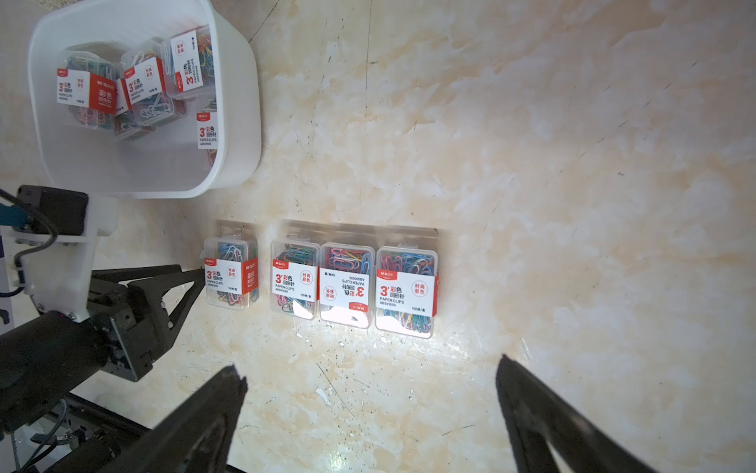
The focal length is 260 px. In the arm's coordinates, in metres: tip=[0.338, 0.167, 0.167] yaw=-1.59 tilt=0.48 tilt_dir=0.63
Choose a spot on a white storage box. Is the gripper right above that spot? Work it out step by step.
White storage box: pixel (245, 102)
Where the gripper would land: (418, 281)
Offset right in the picture: about -0.155 m
Offset up in the picture: about 0.142 m
Picture right, in the arm's axes = (cos(yaw), sin(yaw)) = (cos(-1.59), sin(-1.59)) = (-0.019, -1.000)
Picture up, in the arm's axes = (-sin(yaw), cos(yaw)) = (1.000, -0.019)
Move = offset right * picture right + offset up * picture up = -0.155 * (-0.019, -1.000) + 0.142 * (1.000, -0.019) = (0.145, 0.152) m
Target = tip + move = (0.338, 0.167) + (0.145, 0.152) = (0.483, 0.319) m
Length of the move = sqrt(0.145^2 + 0.152^2) = 0.210 m
Lined up (within 0.02 m)? 0.210 >= 0.02, so no
